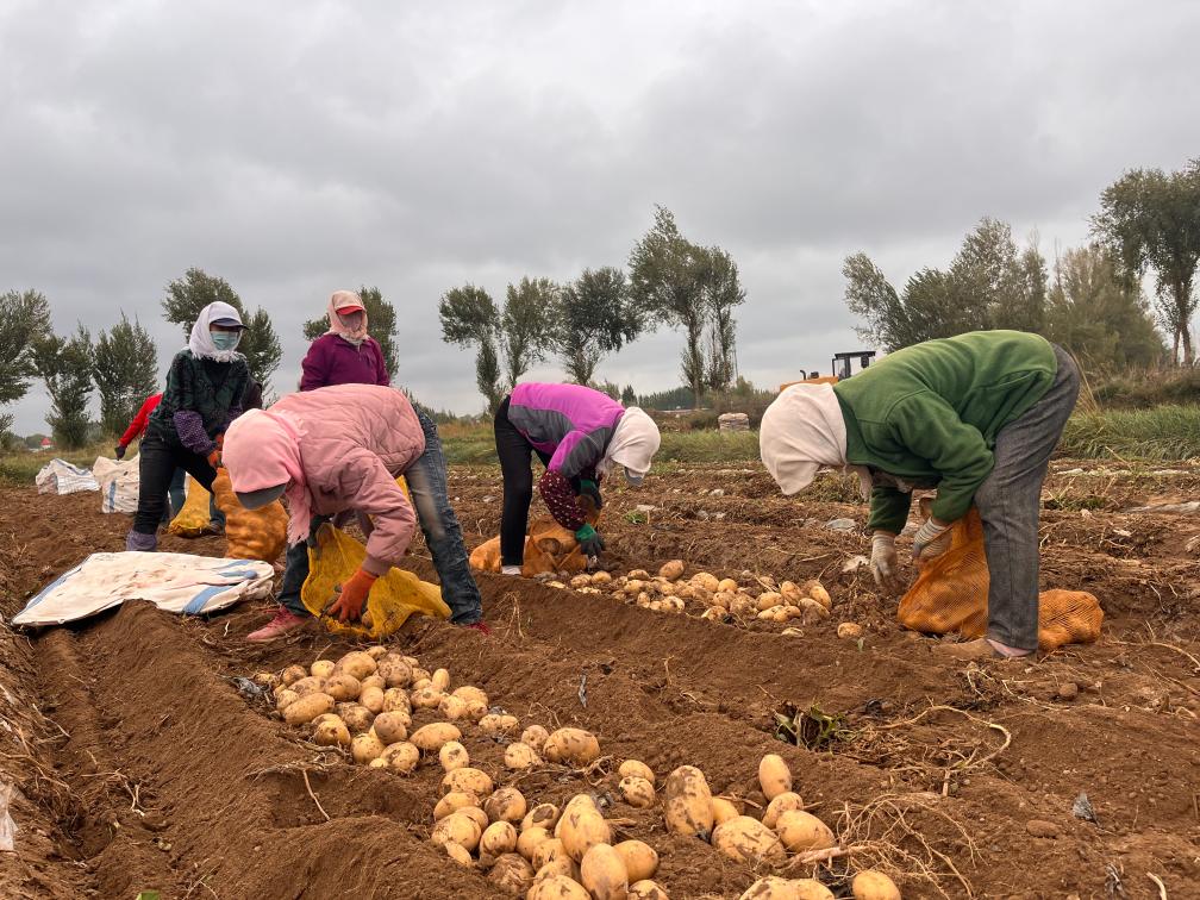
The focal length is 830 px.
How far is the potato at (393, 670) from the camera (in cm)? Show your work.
Edge pixels: (378, 670), (413, 670)
Real size ≈ 13.0 cm
Size in pixels = 413 − 378 = 35 px
Depth = focal length × real size / size in pixels = 830 × 13.0 / 35 = 308.3 cm
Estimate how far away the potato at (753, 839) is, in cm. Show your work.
Edge pixels: (712, 841), (782, 845)
Real size ≈ 15.6 cm
Size in pixels = √((782 − 712)² + (845 − 841)²) = 70 px
Depth = focal length × real size / size in pixels = 830 × 15.6 / 70 = 185.0 cm
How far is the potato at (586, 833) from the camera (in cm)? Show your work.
Edge pixels: (578, 796), (607, 844)
Real size ≈ 12.3 cm
Size in pixels = √((607 − 578)² + (844 − 796)²) = 56 px
Depth = focal length × real size / size in pixels = 830 × 12.3 / 56 = 182.3 cm
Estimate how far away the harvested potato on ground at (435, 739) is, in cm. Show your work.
Edge pixels: (415, 746), (455, 725)
Real size ≈ 14.0 cm
Size in pixels = √((455 − 415)² + (746 − 725)²) = 45 px
Depth = focal length × real size / size in pixels = 830 × 14.0 / 45 = 258.2 cm
